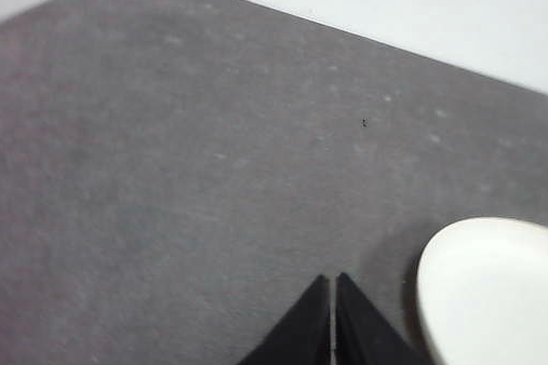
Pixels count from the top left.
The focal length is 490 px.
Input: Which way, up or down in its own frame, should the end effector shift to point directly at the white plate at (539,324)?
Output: Down.
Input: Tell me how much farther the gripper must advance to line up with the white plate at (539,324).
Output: 6.2in.
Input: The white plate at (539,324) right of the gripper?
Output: Yes.
